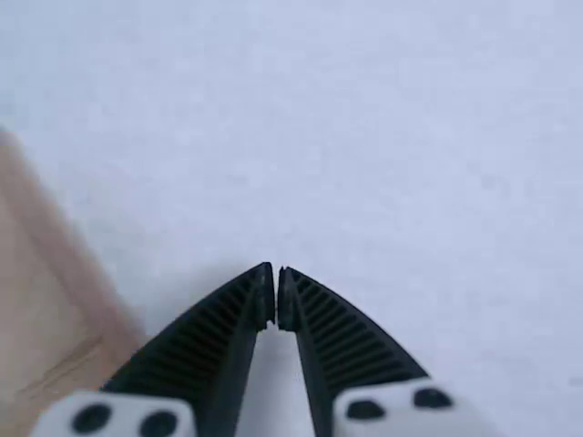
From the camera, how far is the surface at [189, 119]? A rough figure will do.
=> 6 inches
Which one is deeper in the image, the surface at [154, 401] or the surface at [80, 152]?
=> the surface at [80, 152]
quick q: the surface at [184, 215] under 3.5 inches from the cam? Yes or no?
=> no
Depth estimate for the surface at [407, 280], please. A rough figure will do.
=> 6 inches
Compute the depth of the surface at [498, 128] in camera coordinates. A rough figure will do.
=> 6 inches
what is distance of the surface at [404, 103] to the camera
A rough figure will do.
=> 6 inches
